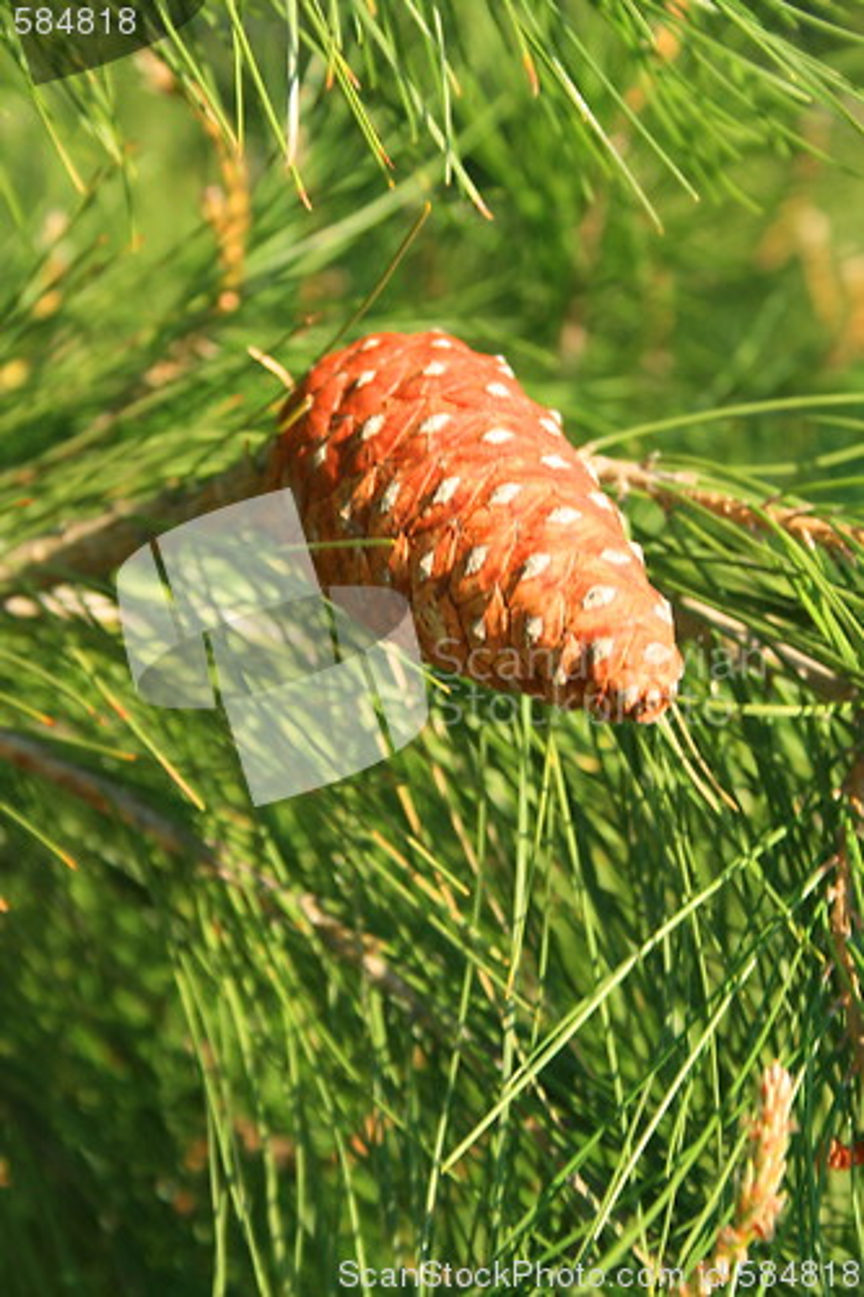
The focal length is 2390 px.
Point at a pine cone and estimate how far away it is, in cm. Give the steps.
Pixel: (476, 525)
Opposite edges: (315, 369), (662, 706)
Size in the image = √((662 - 315)² + (706 - 369)²) = 484 px
Real size ≈ 9.0 cm
Distance = focal length · real size / size in the image = 2390 · 9.0 / 484 = 44.4 cm
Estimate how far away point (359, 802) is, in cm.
50.6
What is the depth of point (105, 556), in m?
0.524
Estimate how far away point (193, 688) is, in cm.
51.5
